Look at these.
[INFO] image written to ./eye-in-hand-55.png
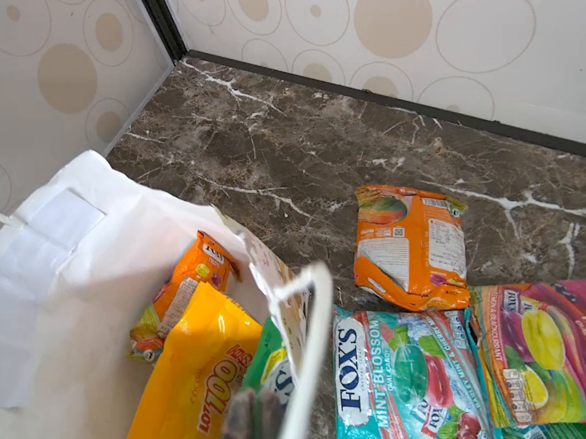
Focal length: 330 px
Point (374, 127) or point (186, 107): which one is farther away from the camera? point (186, 107)
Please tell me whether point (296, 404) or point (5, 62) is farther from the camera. point (5, 62)
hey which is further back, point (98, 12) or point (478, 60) point (98, 12)
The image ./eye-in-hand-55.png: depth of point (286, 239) 462 mm
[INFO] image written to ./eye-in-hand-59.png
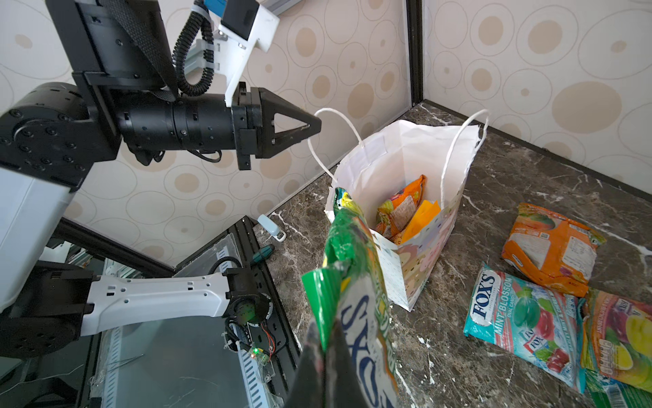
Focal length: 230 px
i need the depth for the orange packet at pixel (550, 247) 399 mm
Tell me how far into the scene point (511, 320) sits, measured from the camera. 370 mm
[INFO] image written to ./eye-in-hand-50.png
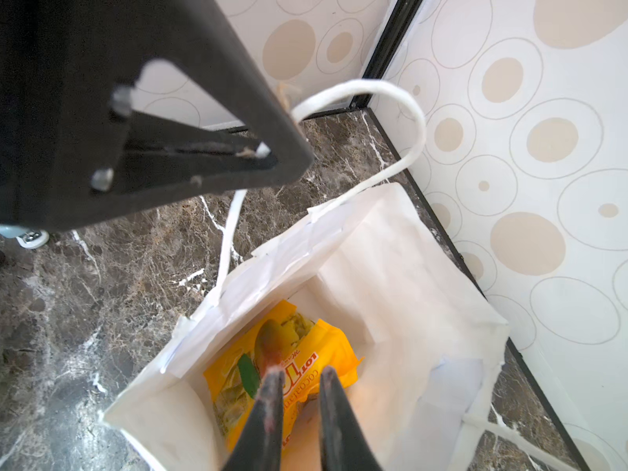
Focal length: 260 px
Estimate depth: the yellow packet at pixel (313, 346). 258 mm
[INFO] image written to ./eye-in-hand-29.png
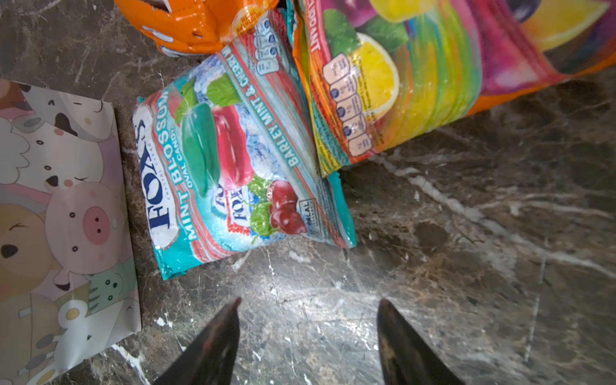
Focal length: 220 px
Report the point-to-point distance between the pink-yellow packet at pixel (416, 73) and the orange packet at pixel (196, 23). 126 mm
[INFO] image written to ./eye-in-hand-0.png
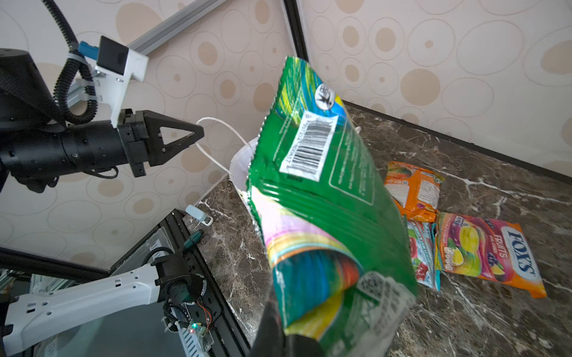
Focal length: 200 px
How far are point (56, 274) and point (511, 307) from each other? 1073 mm
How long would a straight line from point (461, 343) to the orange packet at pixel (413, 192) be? 269 mm
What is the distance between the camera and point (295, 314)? 64 mm
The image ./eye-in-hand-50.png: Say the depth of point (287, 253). 179 mm
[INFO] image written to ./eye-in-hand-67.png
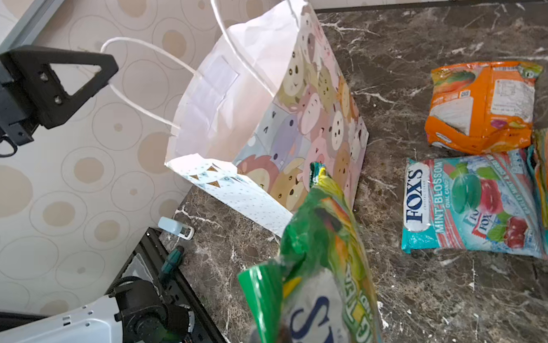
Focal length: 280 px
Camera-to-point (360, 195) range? 458 mm
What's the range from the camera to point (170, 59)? 674 mm
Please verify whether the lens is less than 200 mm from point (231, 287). no
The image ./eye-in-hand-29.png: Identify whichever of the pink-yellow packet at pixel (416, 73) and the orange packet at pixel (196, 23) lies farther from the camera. the orange packet
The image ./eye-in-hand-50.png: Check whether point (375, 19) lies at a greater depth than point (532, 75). yes
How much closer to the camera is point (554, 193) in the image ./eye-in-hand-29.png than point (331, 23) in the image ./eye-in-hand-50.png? 371 mm
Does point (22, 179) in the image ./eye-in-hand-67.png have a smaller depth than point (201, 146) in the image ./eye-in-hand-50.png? no
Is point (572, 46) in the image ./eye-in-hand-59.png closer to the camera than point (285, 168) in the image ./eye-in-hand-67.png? no
